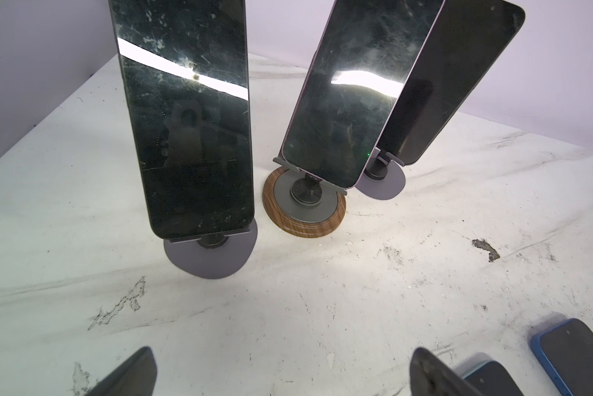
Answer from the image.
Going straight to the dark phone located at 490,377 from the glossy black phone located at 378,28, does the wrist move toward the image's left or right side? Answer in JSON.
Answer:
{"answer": "right"}
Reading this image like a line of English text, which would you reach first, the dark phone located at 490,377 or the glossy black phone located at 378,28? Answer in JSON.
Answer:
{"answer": "the glossy black phone"}
